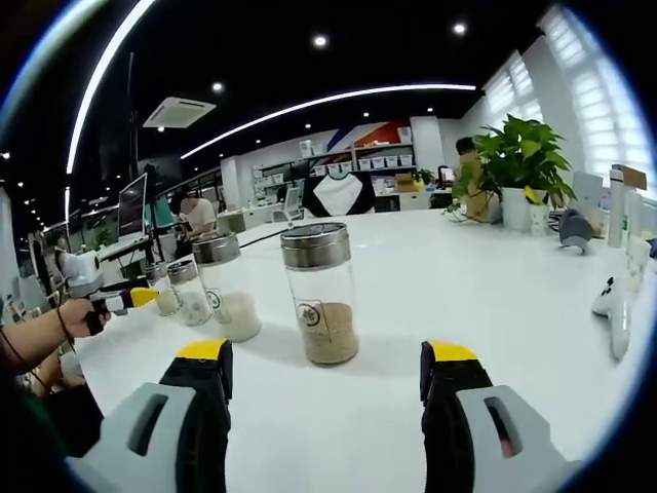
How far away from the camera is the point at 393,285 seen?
12.51 inches

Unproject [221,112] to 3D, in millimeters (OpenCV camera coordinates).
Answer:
(-1904, -2458, 3065)

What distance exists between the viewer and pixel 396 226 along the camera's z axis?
731 millimetres

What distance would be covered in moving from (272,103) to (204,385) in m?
4.305

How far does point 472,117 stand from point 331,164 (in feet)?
11.553

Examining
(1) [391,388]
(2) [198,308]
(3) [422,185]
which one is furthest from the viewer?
(3) [422,185]

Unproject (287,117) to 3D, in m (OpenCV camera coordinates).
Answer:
(-0.888, -3.050, 4.407)

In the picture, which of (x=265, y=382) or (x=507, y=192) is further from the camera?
(x=507, y=192)

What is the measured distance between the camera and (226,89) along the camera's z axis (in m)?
2.384

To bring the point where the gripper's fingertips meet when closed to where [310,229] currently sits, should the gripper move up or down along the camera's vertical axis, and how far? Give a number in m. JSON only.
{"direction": "up", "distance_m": 0.070}

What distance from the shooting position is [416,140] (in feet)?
13.620

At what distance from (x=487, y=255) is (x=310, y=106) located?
4811 mm

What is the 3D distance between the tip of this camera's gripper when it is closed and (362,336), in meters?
0.098

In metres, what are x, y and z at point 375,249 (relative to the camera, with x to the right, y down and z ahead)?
(0.119, 0.004, 0.513)

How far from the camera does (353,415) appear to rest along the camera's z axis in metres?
0.120

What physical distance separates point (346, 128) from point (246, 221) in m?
3.319

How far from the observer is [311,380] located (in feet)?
0.531

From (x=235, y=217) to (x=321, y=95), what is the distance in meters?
2.738

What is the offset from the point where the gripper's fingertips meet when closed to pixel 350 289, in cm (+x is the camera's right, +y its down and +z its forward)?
(0.9, -2.2, 4.5)

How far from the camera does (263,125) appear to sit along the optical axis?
4606 millimetres

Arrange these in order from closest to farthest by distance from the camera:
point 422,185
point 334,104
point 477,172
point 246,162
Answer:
point 477,172
point 422,185
point 334,104
point 246,162

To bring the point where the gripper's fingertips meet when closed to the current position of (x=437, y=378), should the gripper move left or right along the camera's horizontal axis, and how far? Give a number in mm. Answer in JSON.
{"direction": "right", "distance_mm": 34}

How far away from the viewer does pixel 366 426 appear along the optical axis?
0.356ft

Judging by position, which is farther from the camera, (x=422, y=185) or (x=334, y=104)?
(x=334, y=104)

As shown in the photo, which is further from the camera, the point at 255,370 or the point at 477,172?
the point at 477,172

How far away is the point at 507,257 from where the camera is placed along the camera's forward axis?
317 mm

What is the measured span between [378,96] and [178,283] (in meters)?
4.809
